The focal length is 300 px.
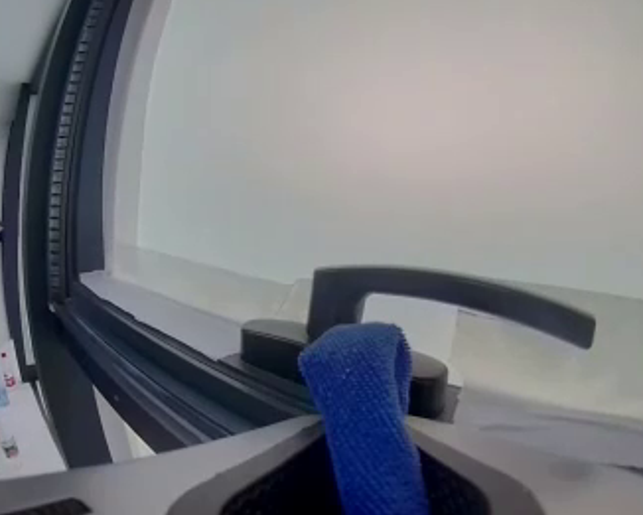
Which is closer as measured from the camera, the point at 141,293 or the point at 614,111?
the point at 614,111

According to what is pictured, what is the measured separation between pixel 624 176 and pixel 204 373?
234 mm

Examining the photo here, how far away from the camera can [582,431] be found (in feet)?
0.289

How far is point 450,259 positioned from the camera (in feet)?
0.453

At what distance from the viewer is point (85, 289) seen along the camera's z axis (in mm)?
313

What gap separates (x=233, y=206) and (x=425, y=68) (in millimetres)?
163

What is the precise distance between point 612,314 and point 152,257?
38.0cm

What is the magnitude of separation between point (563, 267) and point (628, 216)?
3.9 centimetres

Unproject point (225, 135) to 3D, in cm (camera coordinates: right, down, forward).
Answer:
(-7.9, -10.0, 23.4)

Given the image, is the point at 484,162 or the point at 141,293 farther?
the point at 141,293

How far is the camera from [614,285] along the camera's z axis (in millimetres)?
94

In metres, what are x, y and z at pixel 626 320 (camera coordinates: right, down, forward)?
(0.135, 0.027, 0.090)

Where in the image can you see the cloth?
(363, 442)

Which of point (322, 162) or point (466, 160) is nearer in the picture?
point (466, 160)

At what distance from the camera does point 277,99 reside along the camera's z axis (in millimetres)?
202

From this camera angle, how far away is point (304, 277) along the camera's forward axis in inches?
7.52

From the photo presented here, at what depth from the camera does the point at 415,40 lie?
143mm

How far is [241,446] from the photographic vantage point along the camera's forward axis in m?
0.076
